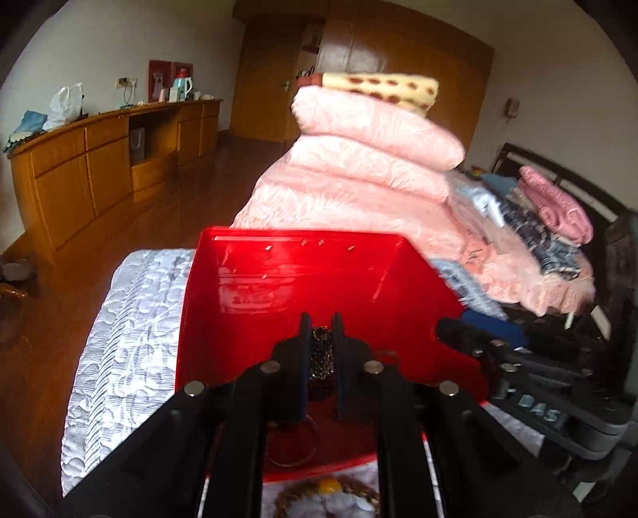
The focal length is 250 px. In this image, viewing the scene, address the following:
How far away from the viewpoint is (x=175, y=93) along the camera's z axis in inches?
55.30

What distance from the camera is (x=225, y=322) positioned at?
22.9 cm

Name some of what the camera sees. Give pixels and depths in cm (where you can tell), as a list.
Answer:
- thin ring bangle (291, 446)
- red open box (303, 279): 30.3 cm
- silver quilted cloth (127, 339): 17.5 cm
- yellow stone (331, 487)
- dark glittery bracelet (322, 360)
- wooden cabinet (99, 159)

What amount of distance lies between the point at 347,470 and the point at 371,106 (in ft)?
2.977

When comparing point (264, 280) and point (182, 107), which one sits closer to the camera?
point (264, 280)

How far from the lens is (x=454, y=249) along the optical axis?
723 mm

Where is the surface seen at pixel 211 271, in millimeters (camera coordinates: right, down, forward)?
(-116, 10, 241)

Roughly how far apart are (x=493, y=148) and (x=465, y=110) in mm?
755

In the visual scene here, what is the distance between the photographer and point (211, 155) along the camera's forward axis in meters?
2.372

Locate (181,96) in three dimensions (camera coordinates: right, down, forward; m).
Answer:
(-1.191, -1.413, 1.487)

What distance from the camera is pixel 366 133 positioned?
2.432 ft

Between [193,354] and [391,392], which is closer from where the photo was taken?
[391,392]

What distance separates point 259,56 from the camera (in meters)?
2.637

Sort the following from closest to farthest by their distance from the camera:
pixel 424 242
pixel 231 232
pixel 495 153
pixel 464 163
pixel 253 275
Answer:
pixel 231 232, pixel 253 275, pixel 424 242, pixel 495 153, pixel 464 163

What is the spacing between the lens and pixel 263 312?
9.98 inches

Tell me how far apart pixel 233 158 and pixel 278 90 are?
156.0cm

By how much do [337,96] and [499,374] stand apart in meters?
0.874

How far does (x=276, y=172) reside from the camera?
76.6 centimetres
